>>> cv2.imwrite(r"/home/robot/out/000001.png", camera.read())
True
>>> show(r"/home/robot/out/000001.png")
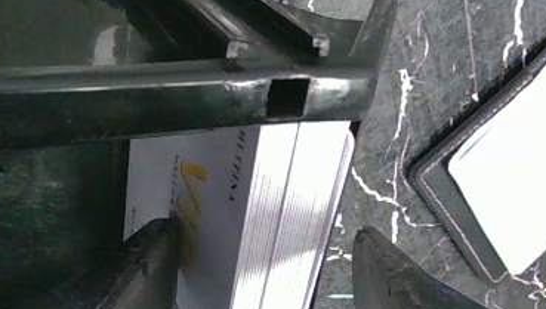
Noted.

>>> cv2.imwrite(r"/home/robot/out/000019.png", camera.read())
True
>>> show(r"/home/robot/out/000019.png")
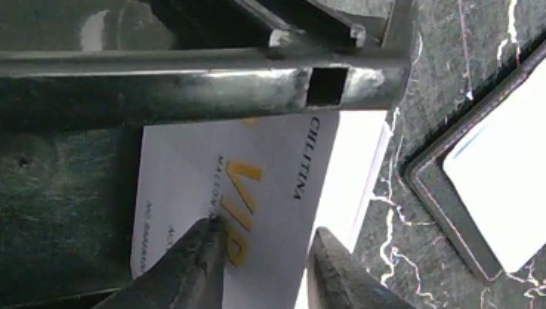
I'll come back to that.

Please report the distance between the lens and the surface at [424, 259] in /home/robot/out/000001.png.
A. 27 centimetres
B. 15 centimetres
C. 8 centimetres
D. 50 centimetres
A
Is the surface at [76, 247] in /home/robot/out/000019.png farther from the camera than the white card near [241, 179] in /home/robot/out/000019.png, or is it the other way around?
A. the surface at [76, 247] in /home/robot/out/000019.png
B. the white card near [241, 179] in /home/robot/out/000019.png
A
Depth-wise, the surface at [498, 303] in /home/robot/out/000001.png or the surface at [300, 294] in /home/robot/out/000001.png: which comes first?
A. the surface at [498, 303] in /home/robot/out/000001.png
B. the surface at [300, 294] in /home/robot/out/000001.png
B
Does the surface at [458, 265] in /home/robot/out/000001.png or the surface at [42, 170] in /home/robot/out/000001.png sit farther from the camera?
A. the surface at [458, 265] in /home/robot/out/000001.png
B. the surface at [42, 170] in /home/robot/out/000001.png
A
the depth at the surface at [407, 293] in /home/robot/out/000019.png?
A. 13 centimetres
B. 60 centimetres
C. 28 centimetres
C
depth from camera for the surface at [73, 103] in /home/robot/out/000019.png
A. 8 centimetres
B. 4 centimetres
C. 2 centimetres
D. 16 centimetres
A
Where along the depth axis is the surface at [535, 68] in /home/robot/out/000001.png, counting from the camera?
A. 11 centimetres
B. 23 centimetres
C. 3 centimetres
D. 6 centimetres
B
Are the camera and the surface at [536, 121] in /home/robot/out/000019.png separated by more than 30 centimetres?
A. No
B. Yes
A
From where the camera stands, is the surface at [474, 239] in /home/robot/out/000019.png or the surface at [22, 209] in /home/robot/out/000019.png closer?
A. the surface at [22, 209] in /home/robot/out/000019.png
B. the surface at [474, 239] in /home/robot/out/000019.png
A
